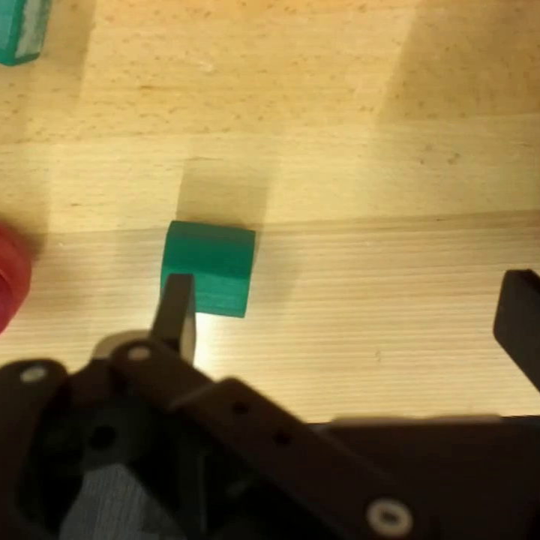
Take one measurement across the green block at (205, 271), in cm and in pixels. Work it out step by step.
Actual size ≈ 3.8 cm
Endpoints: (200, 313), (212, 225)
Size in the image = √((212 − 200)² + (313 − 225)²) = 89 px
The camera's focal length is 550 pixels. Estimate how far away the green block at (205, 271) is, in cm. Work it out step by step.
Distance = focal length × actual size ÷ size in the image = 550 × 3.8 ÷ 89 = 23.5 cm
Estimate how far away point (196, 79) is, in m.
0.224
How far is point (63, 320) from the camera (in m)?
0.280
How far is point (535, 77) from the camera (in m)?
0.222
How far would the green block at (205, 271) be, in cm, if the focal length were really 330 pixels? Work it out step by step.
Distance = focal length × actual size ÷ size in the image = 330 × 3.8 ÷ 89 = 14.1 cm
